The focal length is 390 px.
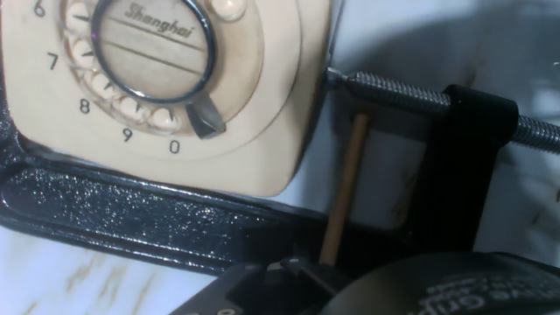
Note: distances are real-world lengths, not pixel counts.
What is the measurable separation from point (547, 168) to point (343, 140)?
0.131 metres

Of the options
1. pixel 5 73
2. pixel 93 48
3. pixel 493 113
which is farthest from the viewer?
pixel 493 113

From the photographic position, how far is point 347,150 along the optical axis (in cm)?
23.7

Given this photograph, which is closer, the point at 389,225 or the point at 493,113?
the point at 493,113

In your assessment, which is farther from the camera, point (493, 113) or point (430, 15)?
point (430, 15)

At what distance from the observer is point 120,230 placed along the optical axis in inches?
8.73

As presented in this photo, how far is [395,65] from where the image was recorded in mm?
240

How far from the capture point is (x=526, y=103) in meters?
0.247

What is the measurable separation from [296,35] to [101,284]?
182 mm

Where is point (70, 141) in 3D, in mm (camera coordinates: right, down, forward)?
(-99, -8, 183)

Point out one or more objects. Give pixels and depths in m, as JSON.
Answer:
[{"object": "thin wooden stick", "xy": [345, 189], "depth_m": 0.235}, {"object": "old rotary phone", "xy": [280, 131], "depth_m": 0.176}, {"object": "black C-clamp", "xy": [463, 166], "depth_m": 0.229}]

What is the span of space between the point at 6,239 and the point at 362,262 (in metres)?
0.205

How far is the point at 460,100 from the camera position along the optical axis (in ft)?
0.710

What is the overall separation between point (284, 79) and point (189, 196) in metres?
0.096

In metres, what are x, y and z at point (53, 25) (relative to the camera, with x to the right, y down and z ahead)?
(-0.090, -0.051, 0.153)

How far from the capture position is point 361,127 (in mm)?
235

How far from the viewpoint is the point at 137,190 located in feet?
0.718

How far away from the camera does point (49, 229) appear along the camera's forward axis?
0.219 metres
